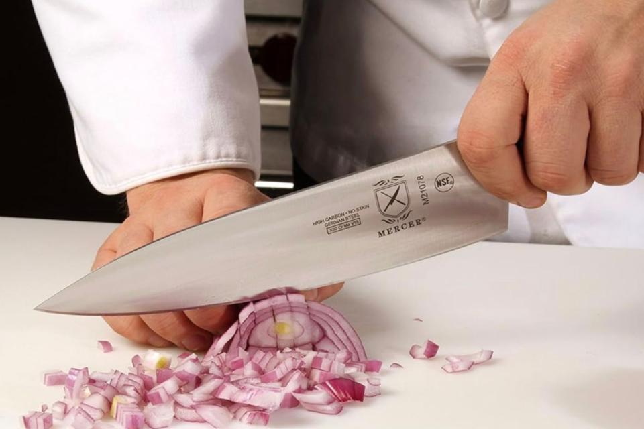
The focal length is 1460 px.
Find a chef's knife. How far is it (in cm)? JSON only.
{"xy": [301, 239], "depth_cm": 61.8}
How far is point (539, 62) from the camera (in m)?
0.59
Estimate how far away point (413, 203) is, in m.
0.62
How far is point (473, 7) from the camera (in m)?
0.74
